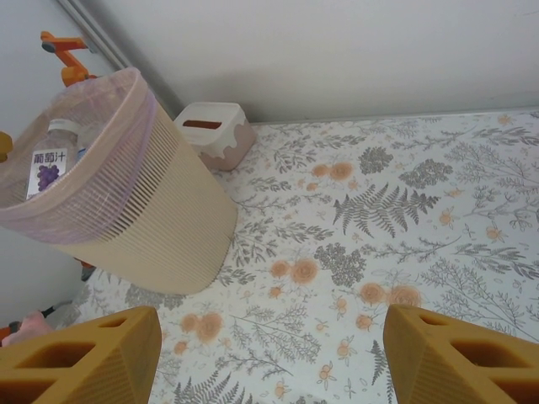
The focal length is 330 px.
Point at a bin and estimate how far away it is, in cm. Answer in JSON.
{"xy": [143, 219], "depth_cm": 42.1}
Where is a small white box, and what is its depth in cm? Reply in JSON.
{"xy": [212, 130], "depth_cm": 69.4}
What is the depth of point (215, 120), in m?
0.71
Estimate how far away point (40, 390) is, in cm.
5.8
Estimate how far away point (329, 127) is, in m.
0.67
